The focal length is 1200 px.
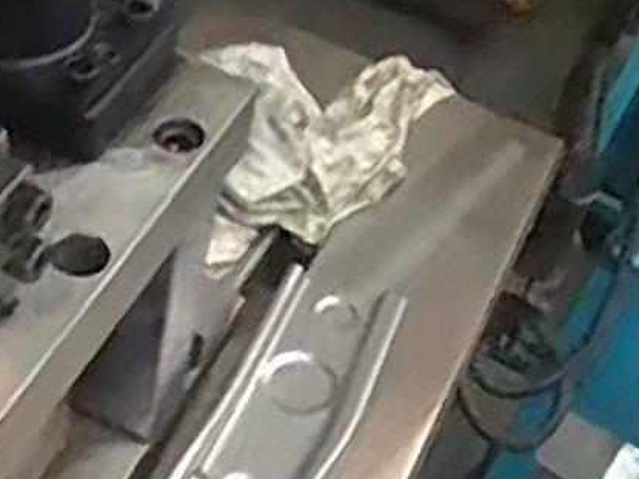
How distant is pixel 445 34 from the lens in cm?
251.0

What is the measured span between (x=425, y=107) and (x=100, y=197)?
425 mm

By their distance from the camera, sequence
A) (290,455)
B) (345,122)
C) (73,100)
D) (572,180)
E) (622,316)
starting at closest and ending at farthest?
1. (73,100)
2. (290,455)
3. (345,122)
4. (572,180)
5. (622,316)

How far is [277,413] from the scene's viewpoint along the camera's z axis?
2.164 ft

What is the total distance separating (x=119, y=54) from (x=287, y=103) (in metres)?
0.297

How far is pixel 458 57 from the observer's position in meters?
2.525

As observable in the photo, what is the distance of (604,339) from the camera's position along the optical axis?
1.076 metres

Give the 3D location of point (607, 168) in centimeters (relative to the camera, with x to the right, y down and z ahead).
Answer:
(21.8, -5.3, 93.1)

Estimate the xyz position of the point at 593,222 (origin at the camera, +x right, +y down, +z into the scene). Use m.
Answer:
(0.216, -0.013, 0.968)

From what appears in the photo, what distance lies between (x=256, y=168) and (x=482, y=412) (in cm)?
33.5

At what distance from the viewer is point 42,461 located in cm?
58.2

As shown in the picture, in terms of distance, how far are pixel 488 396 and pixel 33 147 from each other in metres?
0.576

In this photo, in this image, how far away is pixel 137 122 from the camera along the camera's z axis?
0.482 meters

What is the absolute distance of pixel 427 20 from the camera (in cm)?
251.6

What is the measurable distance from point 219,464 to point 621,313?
1.690ft

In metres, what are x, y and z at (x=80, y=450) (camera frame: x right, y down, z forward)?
(-0.120, 0.106, 0.594)

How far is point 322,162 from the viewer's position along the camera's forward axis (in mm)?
787

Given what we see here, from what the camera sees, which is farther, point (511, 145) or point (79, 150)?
point (511, 145)

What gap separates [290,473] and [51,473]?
129 mm

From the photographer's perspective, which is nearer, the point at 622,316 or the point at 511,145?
the point at 511,145

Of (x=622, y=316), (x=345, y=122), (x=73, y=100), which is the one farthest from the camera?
(x=622, y=316)

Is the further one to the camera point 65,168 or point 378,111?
point 378,111

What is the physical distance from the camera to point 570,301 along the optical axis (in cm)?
105.8
